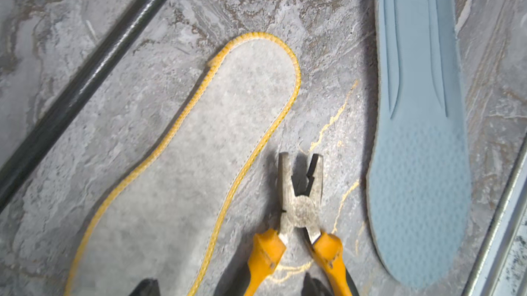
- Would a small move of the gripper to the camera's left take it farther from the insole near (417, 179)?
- Yes.
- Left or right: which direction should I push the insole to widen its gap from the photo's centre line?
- Right.
